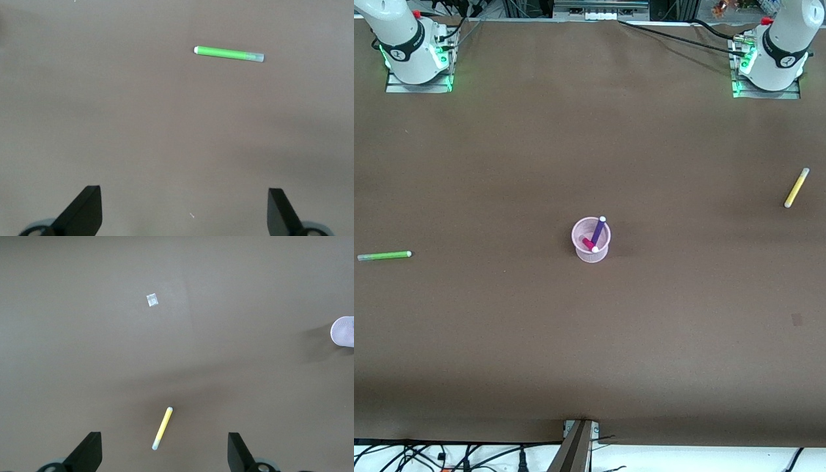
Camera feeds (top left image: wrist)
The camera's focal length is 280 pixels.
1. How far is the green pen seen at [228, 53] displaced vertically from the end effector's aim, in the end effector frame?
Options: up: 8.8 centimetres | down: 8.8 centimetres
up: 8.8 centimetres
2. quick check: the green pen seen at [228, 53] left or right of the tool tip
Options: right | left
right
3. After going 70 centimetres forward, am I still short of the green pen seen at [228, 53]?
Options: No | Yes
No
